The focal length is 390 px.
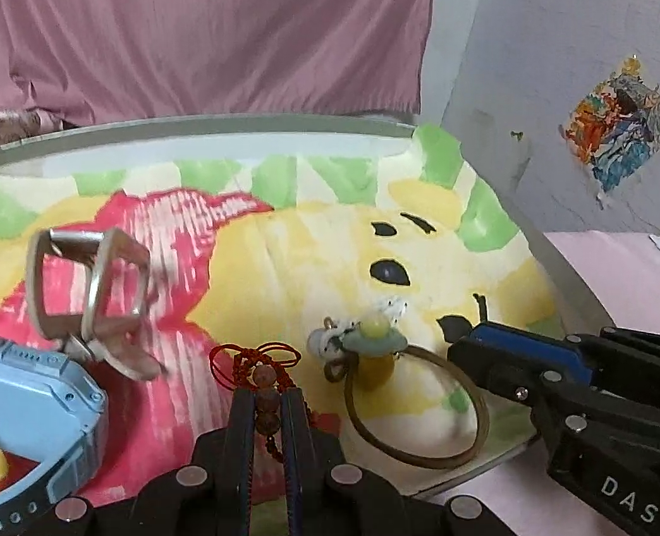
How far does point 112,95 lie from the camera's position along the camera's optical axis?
93.6cm

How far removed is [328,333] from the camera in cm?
15.4

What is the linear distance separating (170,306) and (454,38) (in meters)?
1.427

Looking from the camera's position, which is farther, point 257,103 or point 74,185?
point 257,103

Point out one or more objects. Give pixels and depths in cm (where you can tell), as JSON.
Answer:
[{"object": "red beaded bracelet", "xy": [263, 377]}, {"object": "yellow bead pendant", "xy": [372, 355], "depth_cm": 14.1}, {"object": "blue watch", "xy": [18, 430], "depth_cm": 7.8}, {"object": "tray", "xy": [208, 124], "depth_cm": 25.0}]

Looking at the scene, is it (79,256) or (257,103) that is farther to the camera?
(257,103)

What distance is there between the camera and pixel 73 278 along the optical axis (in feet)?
0.513

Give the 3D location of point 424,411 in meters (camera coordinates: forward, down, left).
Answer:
(0.145, 0.056, -0.039)

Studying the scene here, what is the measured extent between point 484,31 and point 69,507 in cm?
151.8

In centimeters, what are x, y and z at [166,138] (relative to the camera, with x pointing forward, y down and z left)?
(24.0, -9.1, 10.9)

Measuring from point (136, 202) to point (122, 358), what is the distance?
0.130 m

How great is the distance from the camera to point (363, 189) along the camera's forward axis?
0.268 m

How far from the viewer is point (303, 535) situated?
60 mm

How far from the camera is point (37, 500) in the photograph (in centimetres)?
6.5

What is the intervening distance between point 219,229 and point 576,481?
0.194m

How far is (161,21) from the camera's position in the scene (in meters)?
0.832

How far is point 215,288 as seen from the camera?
0.172 m

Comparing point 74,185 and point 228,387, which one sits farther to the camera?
point 74,185
